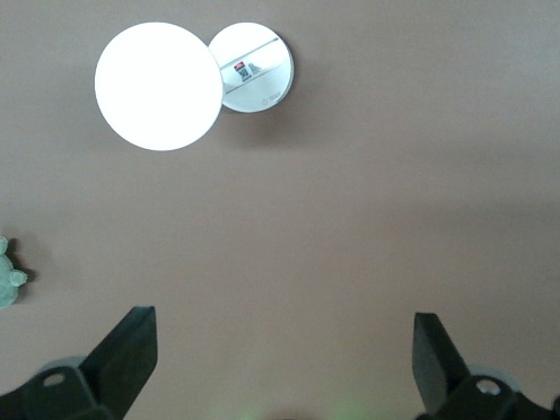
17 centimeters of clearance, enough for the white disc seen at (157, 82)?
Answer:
Yes.
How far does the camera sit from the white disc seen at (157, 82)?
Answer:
0.403 meters.
